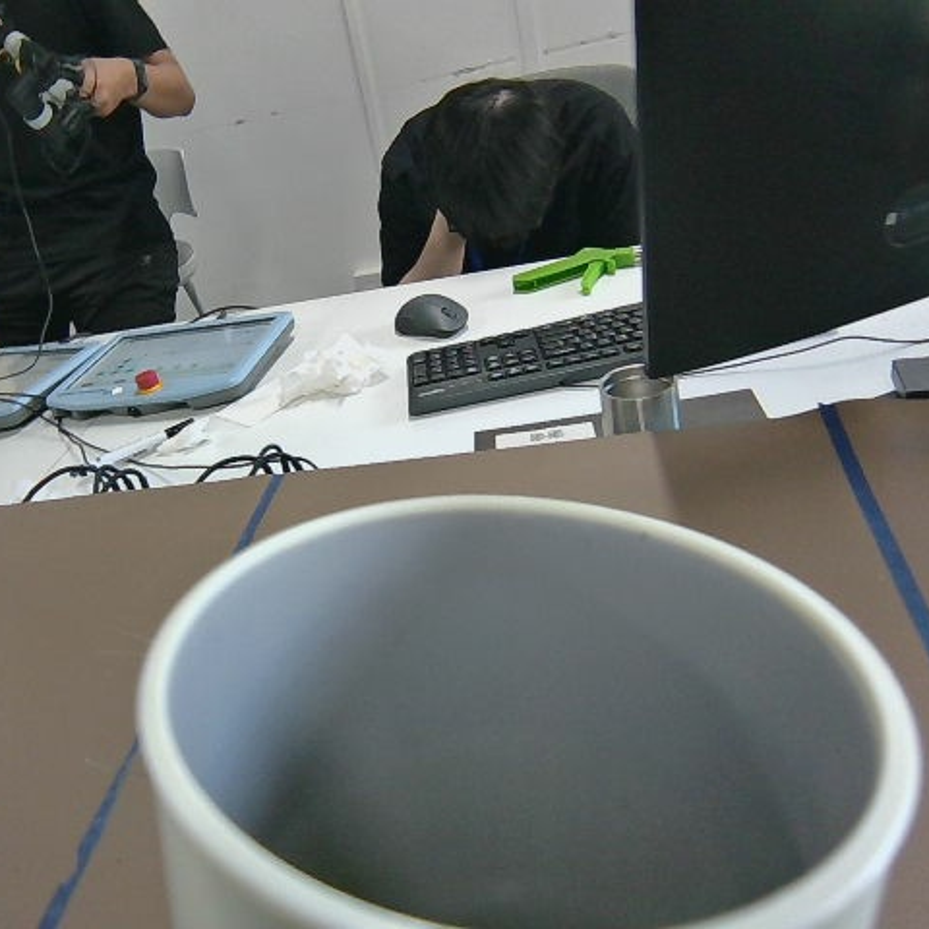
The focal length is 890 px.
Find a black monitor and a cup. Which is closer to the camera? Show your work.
Black monitor: at (819, 134), depth: about 56.5 cm
Cup: at (442, 711), depth: about 16.0 cm
Comparison: 16.0 < 56.5
Answer: cup
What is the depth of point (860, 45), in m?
0.542
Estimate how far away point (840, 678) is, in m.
0.119
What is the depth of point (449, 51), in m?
2.289
